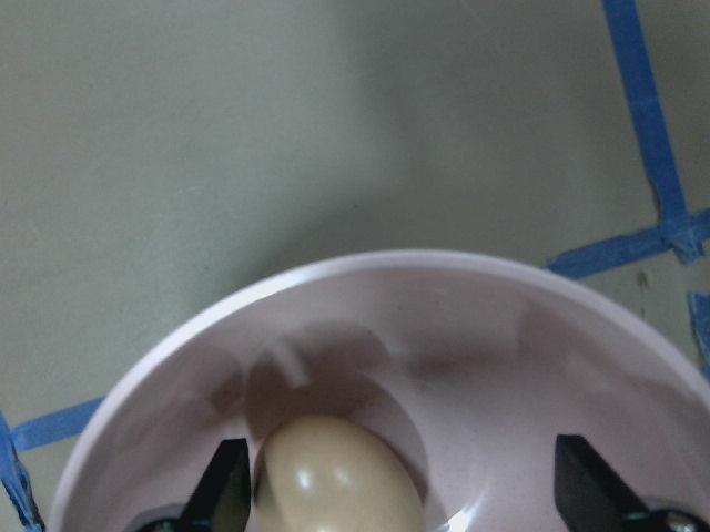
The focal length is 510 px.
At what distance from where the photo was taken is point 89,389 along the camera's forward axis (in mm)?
172

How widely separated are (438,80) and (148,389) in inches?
5.19

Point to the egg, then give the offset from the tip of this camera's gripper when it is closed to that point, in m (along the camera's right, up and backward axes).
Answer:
(340, 476), offset (-0.017, 0.001, 0.021)

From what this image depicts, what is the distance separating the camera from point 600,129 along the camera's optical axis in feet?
0.532

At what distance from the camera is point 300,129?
161 millimetres

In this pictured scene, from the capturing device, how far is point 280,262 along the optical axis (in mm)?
167

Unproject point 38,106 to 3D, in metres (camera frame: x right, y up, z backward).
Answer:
(-0.101, 0.050, -0.160)

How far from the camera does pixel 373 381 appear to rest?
0.539 feet

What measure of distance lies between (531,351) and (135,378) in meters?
0.128

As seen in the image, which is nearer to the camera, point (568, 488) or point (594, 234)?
point (568, 488)

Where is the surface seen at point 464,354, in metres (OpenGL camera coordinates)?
(0.033, -0.028, -0.163)

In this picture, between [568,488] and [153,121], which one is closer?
[568,488]

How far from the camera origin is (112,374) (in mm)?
171

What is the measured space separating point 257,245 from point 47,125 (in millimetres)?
75

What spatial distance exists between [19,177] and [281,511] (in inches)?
5.15

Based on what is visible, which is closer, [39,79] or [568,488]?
[568,488]

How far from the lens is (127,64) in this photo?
0.159m

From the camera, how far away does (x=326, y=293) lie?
15.8 centimetres
